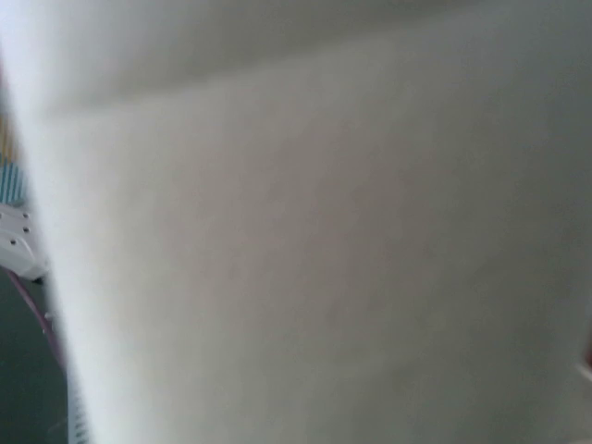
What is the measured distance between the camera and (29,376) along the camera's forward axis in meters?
0.49

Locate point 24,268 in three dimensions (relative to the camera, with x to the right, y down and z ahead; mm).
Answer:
(-306, 52, 413)

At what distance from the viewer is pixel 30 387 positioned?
0.48 m

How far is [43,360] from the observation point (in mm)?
503

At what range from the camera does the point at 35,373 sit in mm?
492

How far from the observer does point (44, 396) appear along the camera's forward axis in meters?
0.48

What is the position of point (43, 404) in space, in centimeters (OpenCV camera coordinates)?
(-32.4, 23.7, 47.0)

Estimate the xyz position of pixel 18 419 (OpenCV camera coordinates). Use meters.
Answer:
(-0.345, 0.248, 0.457)

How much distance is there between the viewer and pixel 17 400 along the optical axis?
0.47 metres

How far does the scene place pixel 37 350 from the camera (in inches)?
20.01

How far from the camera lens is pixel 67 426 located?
457 millimetres

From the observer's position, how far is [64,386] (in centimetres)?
48.6
